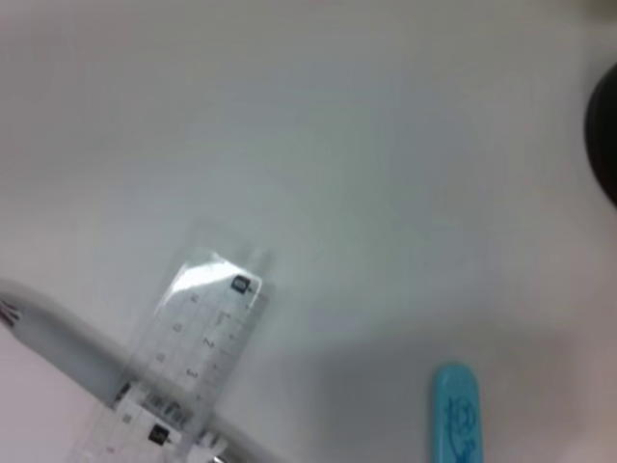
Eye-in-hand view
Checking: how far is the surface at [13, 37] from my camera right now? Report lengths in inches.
8.2 in
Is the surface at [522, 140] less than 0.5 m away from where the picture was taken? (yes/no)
yes
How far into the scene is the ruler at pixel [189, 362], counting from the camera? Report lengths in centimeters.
18.2 cm
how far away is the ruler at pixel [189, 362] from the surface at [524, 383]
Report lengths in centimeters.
10.9 cm
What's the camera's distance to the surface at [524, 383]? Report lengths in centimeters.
19.4 cm
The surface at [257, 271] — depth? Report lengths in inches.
7.7 in
